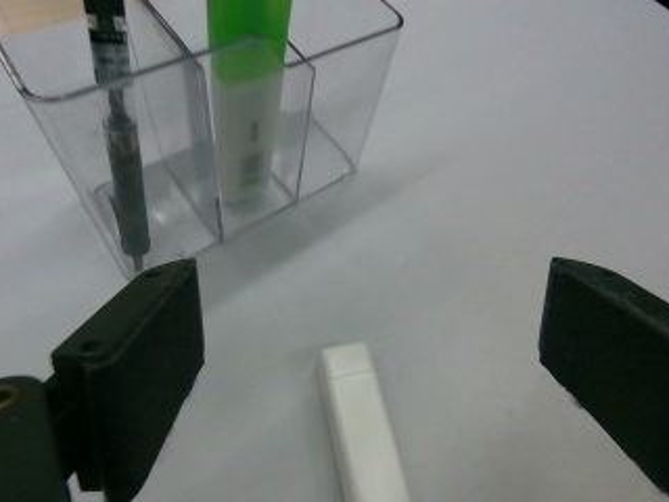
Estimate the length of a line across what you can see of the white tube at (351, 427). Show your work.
Actual span ~ 2.1 cm
Edges: (330, 433), (387, 419)
Span in pixels = sqrt((387 - 330)**2 + (433 - 419)**2) = 59 px
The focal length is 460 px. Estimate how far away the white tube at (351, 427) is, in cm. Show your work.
Distance = focal length * actual span / span in pixels = 460 * 2.1 / 59 = 16.4 cm
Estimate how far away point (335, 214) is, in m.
0.228
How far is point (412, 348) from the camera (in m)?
0.197
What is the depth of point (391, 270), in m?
0.215
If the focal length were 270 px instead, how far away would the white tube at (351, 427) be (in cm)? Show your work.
Distance = focal length * actual span / span in pixels = 270 * 2.1 / 59 = 9.6 cm
